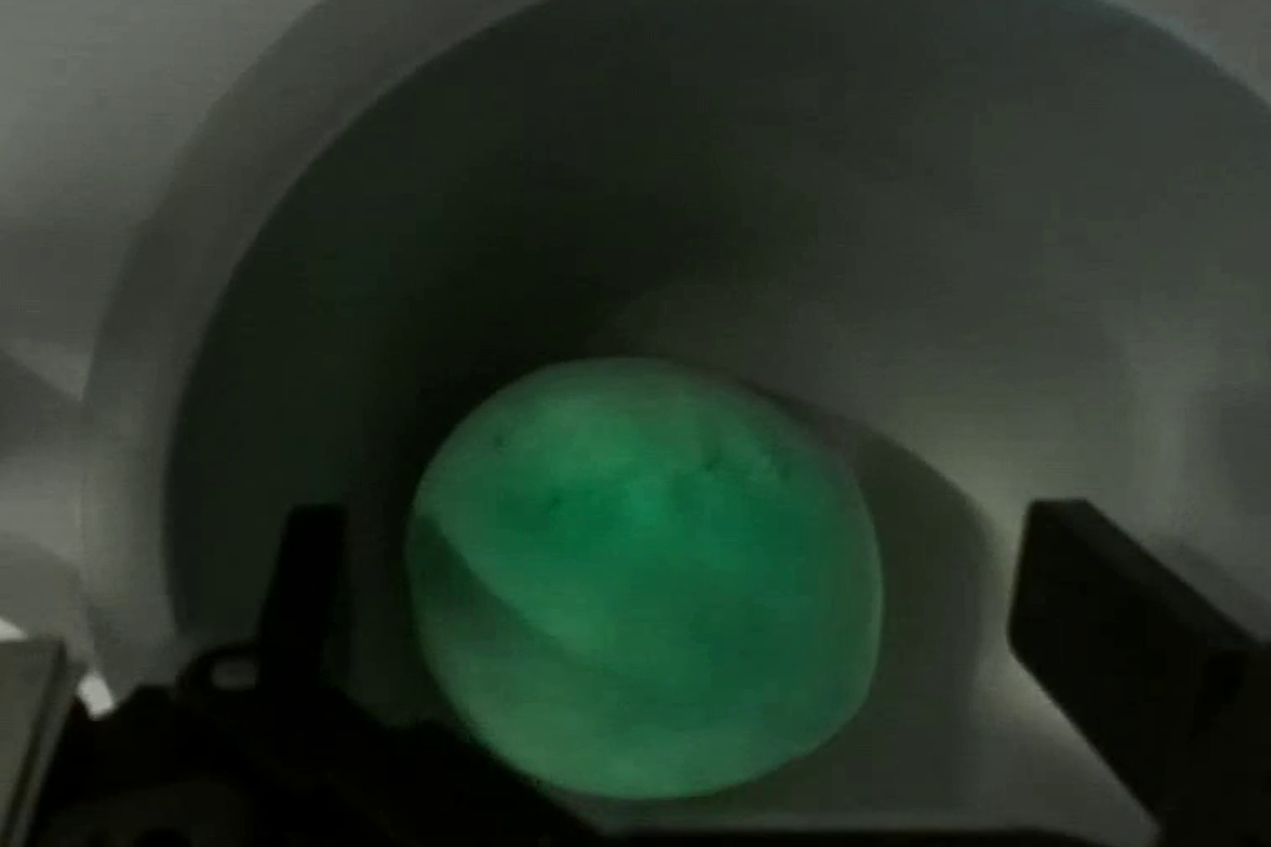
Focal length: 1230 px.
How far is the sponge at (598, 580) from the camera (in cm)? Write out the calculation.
True span ~ 5.6 cm
Opposite edges: (409, 589), (882, 567)
Apparent span = sqrt((882 - 409)**2 + (589 - 567)**2) = 474 px
Depth = focal length * true span / apparent span = 1230 * 5.6 / 474 = 14.5 cm
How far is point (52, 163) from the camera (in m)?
0.142
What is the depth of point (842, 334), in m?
0.150
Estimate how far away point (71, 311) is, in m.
0.148
